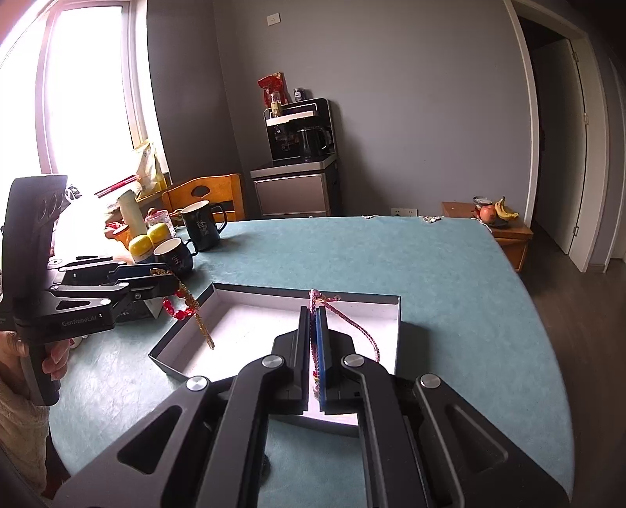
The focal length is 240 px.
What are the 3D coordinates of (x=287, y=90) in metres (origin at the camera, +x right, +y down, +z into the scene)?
(-0.133, -1.026, 1.226)

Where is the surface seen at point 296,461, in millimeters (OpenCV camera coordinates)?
(-12, 190, 162)

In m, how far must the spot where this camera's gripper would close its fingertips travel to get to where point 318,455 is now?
0.15

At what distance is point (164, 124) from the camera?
36.72 inches

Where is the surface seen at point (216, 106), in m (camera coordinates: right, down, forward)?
(-0.606, -0.979, 1.266)

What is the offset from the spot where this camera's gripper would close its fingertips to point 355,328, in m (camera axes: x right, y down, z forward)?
(0.058, 0.057, 0.169)

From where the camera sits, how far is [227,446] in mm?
40

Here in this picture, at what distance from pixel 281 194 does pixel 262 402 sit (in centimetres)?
121.7

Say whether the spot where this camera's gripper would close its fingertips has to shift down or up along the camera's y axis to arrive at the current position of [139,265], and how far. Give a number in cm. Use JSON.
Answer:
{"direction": "up", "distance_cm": 2.9}

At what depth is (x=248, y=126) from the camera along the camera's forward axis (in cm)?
142.3

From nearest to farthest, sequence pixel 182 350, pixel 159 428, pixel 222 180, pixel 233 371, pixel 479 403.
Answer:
pixel 159 428, pixel 479 403, pixel 233 371, pixel 182 350, pixel 222 180

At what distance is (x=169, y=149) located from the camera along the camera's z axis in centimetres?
100.6

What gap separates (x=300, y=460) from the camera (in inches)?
6.44

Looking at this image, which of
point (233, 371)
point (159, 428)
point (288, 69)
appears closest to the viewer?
point (159, 428)

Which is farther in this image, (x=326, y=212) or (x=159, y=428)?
(x=326, y=212)

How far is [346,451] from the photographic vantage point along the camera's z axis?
0.17m

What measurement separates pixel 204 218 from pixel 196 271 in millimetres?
144

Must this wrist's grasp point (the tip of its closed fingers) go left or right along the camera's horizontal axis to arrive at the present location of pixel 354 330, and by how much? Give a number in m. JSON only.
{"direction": "right", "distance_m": 0.057}

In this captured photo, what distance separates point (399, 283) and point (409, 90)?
1246 millimetres

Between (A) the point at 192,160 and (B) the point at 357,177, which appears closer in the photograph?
(A) the point at 192,160

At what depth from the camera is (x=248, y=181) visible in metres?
1.64

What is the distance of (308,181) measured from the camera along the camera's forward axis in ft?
3.73

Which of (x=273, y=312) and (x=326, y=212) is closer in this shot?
(x=273, y=312)

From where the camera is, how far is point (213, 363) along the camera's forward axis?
0.916ft

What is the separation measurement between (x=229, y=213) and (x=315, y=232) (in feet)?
1.51

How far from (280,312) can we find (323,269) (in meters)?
0.12

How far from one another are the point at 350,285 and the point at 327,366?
315mm
